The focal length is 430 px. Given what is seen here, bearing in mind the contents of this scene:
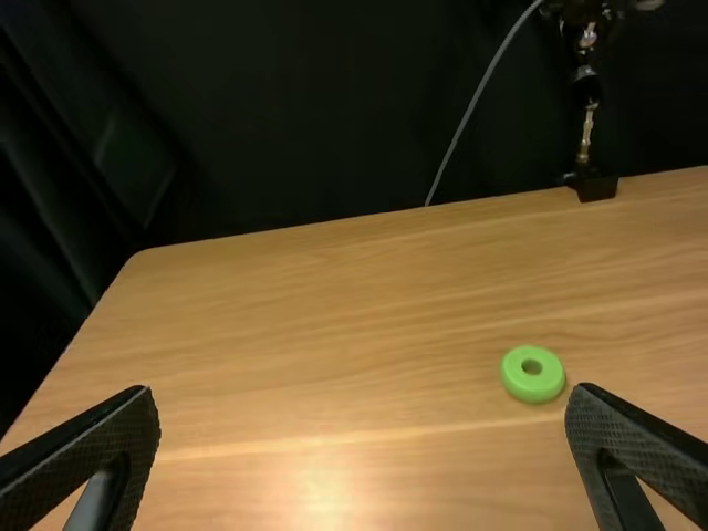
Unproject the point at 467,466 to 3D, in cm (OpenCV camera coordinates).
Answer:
(8.3, 15.4, 32.7)

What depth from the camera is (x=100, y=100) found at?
59.8cm

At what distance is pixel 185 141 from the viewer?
0.649 meters

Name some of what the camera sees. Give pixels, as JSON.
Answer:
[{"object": "light green ring", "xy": [531, 375]}]

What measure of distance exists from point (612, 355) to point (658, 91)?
0.489 meters

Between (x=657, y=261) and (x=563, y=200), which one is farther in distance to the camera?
(x=563, y=200)

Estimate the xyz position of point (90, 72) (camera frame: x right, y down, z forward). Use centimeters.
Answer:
(-36.5, -26.1, 58.4)

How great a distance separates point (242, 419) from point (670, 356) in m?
0.382

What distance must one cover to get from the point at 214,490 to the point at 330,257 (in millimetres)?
307

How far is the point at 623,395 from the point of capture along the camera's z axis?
35.0 cm

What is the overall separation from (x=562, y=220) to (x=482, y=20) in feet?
0.922

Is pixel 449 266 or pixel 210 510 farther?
pixel 449 266

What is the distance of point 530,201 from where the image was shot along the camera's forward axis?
594 mm

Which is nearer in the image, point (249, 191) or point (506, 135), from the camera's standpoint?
point (506, 135)

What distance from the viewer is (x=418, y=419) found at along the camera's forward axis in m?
0.365

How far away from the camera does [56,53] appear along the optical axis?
55.9cm

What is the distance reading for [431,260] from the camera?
532 mm

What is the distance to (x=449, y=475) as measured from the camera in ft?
1.064
